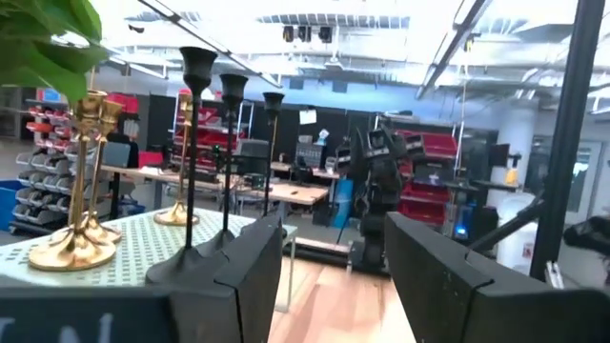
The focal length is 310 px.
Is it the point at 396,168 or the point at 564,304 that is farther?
the point at 396,168

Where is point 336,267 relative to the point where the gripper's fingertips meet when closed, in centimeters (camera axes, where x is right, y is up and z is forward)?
(6.3, -20.9, 65.0)

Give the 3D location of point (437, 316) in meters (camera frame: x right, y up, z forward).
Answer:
(0.031, -0.034, 0.073)

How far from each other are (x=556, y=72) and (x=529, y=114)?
617 millimetres

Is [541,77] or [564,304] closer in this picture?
[564,304]

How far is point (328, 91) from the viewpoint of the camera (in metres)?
4.841

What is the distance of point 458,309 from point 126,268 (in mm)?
308

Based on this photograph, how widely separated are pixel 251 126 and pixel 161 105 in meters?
1.569

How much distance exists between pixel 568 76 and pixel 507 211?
11.428ft

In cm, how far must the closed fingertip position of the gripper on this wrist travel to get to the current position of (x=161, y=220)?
40.8

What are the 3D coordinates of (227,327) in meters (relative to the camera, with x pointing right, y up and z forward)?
(-0.014, -0.027, 0.054)

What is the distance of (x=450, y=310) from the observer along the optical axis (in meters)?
0.067

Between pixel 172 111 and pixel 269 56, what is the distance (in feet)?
6.228

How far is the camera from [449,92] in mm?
4424

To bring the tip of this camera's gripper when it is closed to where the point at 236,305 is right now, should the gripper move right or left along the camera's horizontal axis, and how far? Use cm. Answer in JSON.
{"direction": "left", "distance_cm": 2.4}

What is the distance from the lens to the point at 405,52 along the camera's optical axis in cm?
440.6

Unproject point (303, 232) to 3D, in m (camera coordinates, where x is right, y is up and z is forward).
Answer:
(-0.040, -0.624, 3.360)

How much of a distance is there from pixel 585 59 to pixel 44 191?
3663mm

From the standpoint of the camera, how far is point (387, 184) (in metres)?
0.660

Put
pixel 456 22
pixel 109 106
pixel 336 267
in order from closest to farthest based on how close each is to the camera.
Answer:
pixel 109 106 < pixel 336 267 < pixel 456 22

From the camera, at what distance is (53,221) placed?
8.862 ft

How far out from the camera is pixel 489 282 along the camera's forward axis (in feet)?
0.197

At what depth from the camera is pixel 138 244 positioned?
35.3 cm

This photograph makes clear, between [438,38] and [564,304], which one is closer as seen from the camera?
[564,304]

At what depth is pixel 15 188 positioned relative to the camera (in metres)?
2.911

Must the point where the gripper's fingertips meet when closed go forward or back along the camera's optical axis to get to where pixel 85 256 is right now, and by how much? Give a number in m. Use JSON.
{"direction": "forward", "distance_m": 0.173}

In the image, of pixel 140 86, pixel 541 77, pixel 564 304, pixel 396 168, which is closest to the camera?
pixel 564 304
